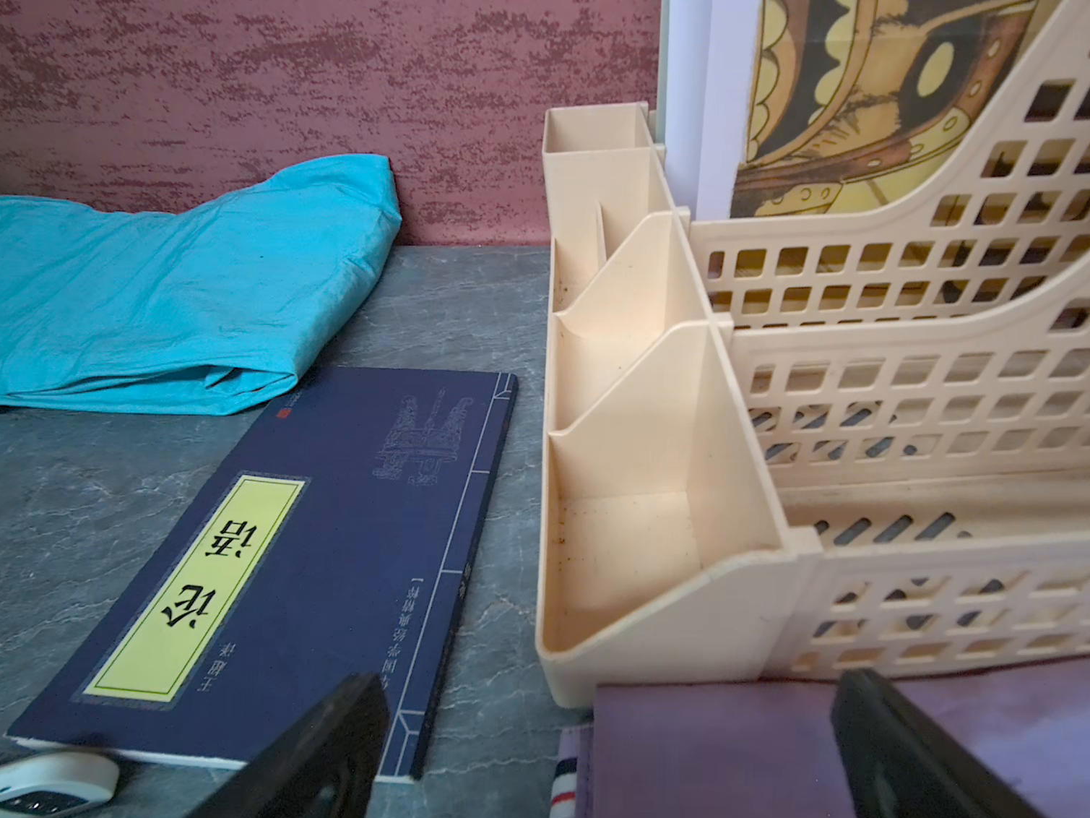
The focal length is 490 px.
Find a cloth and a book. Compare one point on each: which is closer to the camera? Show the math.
Cloth: at (78, 308), depth ≈ 32.3 cm
Book: at (304, 579), depth ≈ 20.7 cm
Depths: 20.7 < 32.3
Closer: book
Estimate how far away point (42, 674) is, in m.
0.191
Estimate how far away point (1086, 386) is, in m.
0.198
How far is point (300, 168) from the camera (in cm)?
40.0
